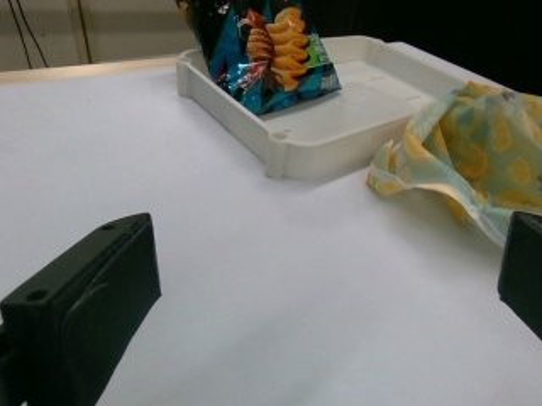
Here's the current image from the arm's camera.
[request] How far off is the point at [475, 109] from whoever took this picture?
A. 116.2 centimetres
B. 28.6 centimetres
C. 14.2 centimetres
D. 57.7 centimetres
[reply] B. 28.6 centimetres
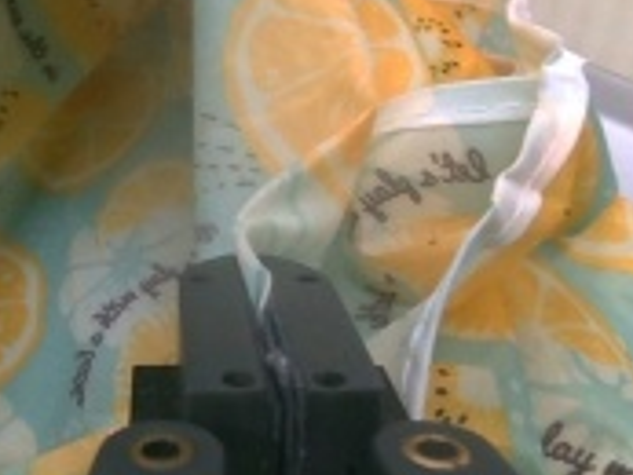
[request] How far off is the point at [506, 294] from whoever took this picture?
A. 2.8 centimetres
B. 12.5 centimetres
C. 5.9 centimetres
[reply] B. 12.5 centimetres
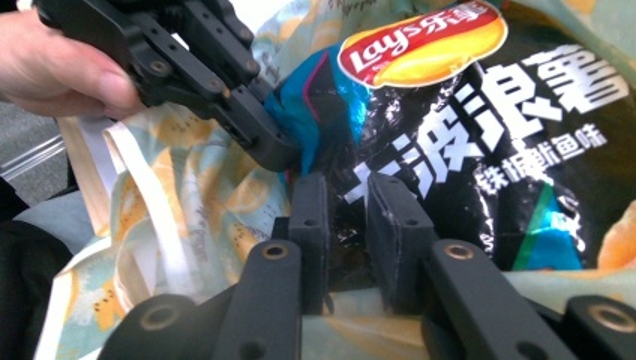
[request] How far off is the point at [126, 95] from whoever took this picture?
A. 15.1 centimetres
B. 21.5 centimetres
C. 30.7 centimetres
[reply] A. 15.1 centimetres
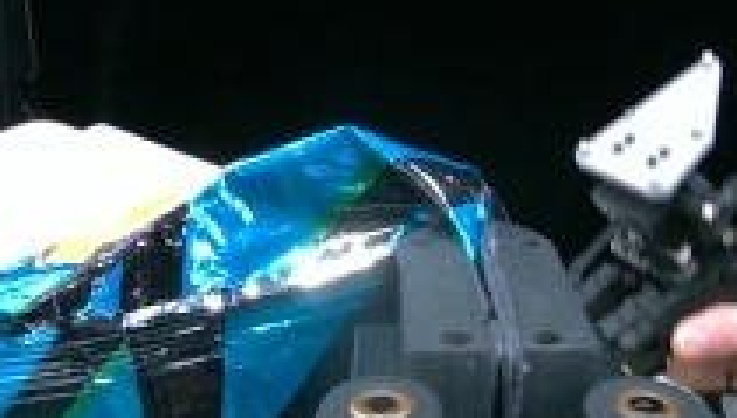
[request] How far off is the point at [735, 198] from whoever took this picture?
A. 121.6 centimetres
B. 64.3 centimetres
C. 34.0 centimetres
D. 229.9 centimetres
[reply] C. 34.0 centimetres
